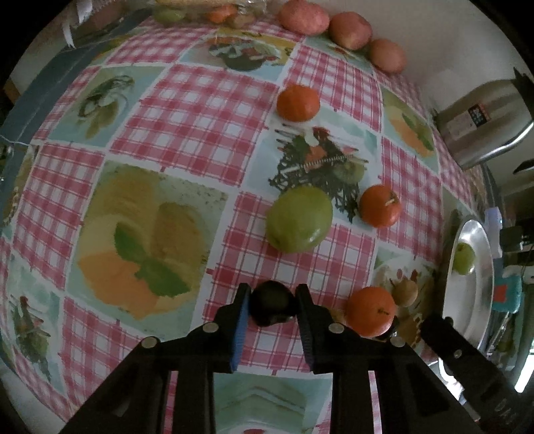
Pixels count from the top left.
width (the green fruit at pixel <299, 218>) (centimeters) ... 4.2
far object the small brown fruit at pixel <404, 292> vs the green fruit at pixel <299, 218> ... small brown fruit
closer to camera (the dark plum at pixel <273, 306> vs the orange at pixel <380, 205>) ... dark plum
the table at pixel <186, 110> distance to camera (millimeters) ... 143
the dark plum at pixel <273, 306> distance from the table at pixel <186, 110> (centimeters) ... 16.8
